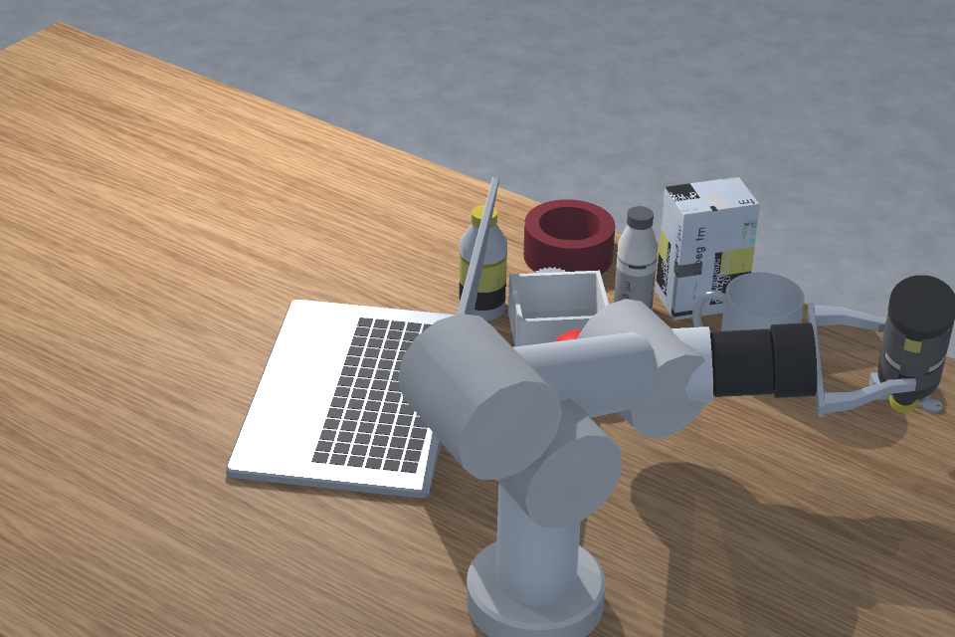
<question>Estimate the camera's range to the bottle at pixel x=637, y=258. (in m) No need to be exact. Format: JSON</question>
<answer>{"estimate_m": 2.1}</answer>
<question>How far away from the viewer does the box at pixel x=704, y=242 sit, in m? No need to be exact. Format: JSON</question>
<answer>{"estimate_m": 2.1}</answer>
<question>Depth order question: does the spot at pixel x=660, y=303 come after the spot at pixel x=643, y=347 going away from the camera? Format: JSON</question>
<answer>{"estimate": true}</answer>
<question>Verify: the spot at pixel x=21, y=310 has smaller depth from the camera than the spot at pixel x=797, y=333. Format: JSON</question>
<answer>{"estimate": false}</answer>
